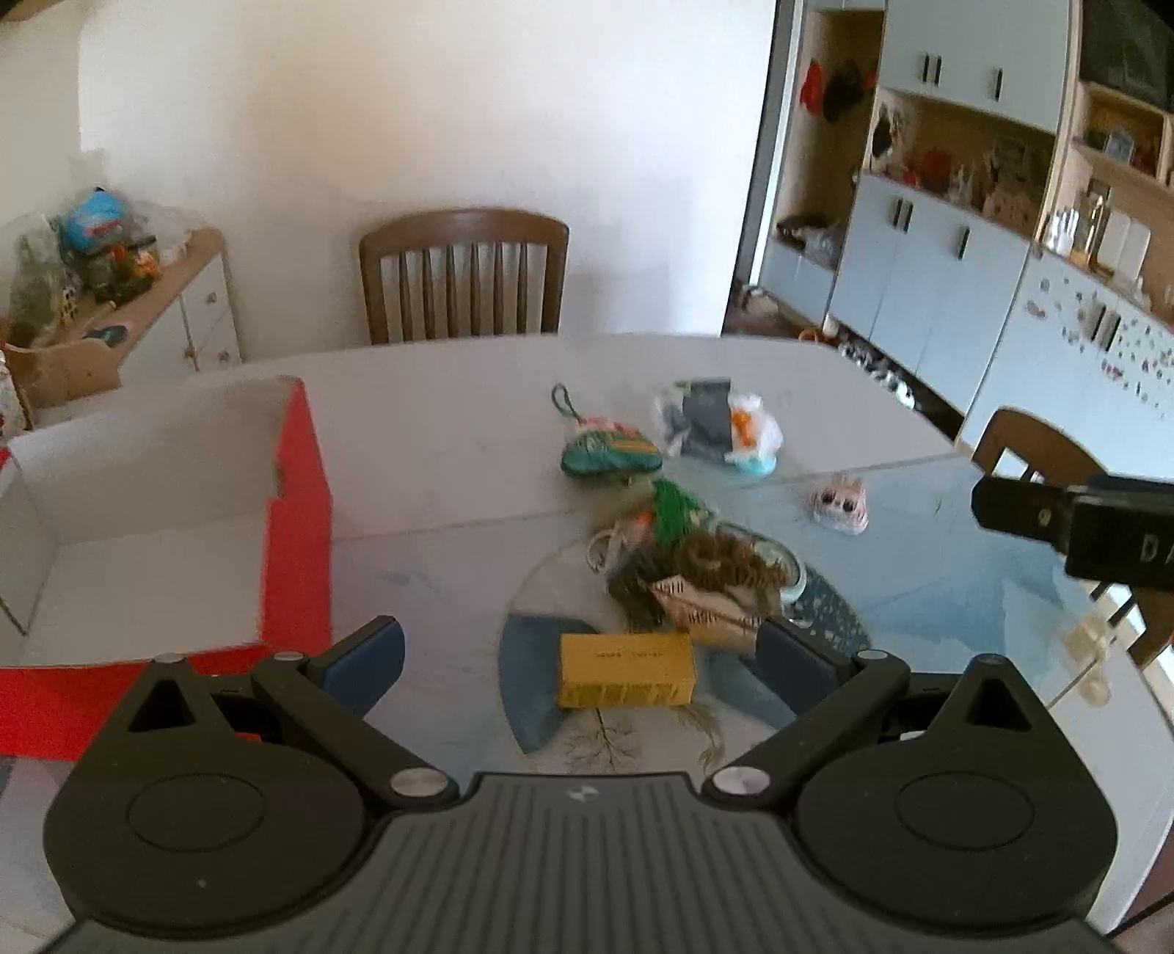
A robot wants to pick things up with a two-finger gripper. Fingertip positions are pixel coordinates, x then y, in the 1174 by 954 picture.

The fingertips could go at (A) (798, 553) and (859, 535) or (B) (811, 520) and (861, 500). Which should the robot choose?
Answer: B

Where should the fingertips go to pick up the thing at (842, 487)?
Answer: [[800, 495], [874, 534]]

